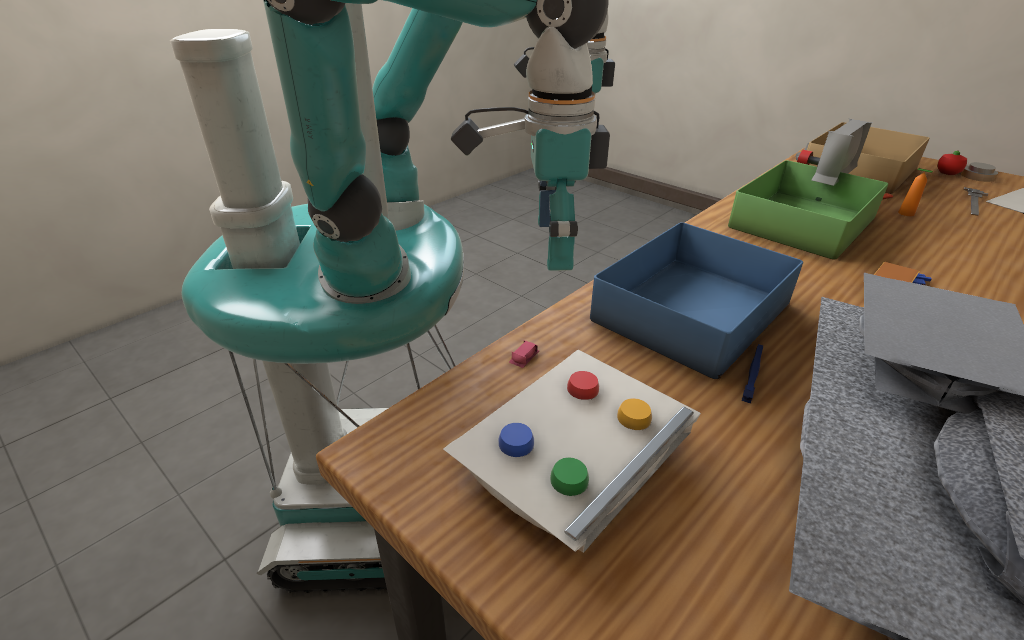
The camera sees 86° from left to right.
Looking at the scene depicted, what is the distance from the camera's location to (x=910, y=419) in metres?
0.740

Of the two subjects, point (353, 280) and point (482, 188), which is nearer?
point (353, 280)

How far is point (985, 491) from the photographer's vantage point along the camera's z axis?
0.587m

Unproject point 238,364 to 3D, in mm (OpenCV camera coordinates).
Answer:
(-1041, 169, 2100)

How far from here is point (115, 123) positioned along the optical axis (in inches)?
80.80

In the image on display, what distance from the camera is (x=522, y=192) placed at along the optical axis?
11.695 ft

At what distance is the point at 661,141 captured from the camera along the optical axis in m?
3.251

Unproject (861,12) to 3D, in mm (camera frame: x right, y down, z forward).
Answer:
(1505, -1324, 2375)

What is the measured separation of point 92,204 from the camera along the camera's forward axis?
2.097m

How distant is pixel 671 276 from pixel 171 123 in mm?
2071

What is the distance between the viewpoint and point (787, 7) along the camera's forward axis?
255.0 centimetres

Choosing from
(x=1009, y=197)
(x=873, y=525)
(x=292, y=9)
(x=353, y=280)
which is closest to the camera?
(x=292, y=9)

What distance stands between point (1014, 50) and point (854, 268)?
66.15 inches

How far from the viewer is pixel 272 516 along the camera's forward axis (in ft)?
5.077

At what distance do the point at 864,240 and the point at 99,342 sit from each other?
2.685 meters

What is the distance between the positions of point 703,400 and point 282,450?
1371mm

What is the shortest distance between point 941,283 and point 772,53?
1.916m

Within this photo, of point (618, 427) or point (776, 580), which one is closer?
point (776, 580)

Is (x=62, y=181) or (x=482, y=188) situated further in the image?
(x=482, y=188)

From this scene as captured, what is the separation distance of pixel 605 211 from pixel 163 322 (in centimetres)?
235.9

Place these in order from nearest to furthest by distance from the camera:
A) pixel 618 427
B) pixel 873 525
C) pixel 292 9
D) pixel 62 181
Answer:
pixel 292 9 < pixel 873 525 < pixel 618 427 < pixel 62 181

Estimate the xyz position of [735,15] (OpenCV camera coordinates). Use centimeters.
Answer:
(109.8, -149.6, 271.0)

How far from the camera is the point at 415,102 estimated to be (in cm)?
110.0
